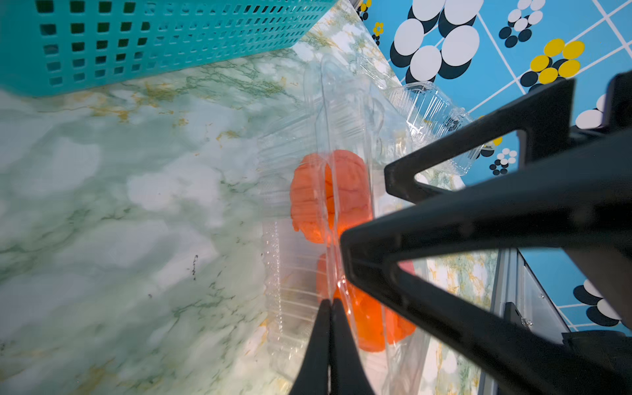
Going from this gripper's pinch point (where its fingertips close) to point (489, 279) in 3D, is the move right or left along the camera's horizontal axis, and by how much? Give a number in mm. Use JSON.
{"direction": "right", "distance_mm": 301}

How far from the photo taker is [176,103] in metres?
0.190

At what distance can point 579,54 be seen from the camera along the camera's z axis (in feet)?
1.390

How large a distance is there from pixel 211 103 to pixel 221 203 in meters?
0.096

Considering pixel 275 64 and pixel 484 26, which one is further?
pixel 484 26

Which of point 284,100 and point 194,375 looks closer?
point 194,375

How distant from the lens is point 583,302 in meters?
0.519

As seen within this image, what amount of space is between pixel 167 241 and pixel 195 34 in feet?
0.474

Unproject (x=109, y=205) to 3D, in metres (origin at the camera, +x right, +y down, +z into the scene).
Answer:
(-0.135, 0.012, 0.137)

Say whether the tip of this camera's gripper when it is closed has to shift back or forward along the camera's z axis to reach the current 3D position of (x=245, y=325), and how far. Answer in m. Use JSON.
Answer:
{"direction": "forward", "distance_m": 0.059}

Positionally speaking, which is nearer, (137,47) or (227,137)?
(137,47)

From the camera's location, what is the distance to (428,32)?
572mm

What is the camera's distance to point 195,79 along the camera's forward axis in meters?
0.211

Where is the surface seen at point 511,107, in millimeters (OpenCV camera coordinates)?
(78, -31, 93)

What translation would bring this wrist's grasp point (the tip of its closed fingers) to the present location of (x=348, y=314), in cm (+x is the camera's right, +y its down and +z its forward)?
(1.3, 2.1, 3.6)

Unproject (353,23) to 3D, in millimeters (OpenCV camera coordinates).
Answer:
(63, -372, 544)

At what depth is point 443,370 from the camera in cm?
24.6

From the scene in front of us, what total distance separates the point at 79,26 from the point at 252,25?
0.129m

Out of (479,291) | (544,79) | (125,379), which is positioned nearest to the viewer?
(125,379)

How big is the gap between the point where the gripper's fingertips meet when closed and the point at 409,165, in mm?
77

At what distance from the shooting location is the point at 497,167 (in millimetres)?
545

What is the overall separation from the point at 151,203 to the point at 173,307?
6.6cm

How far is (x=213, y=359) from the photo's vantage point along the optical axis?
137mm

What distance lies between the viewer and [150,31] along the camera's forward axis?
0.460ft

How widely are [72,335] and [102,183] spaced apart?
0.257 feet

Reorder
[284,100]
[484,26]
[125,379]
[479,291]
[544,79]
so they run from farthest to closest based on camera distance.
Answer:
[484,26] → [544,79] → [479,291] → [284,100] → [125,379]

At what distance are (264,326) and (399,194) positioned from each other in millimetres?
131
